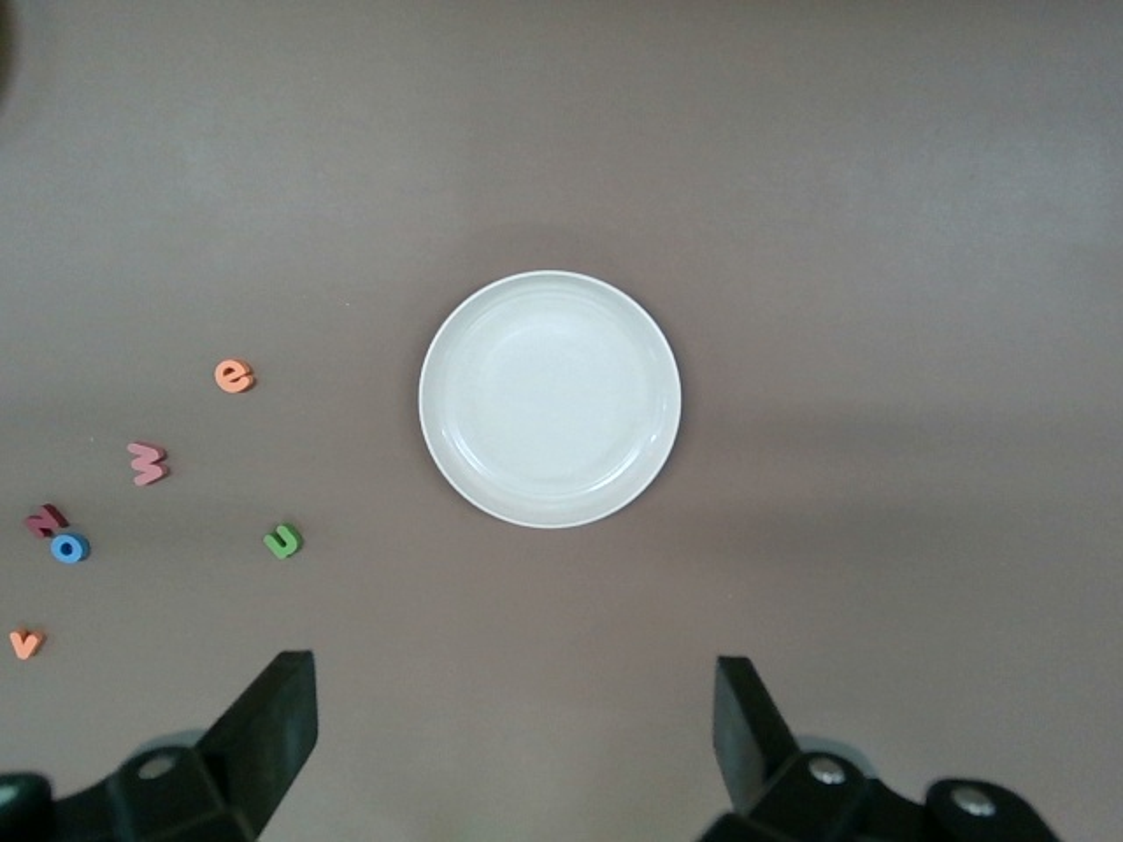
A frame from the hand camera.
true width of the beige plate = 200 mm.
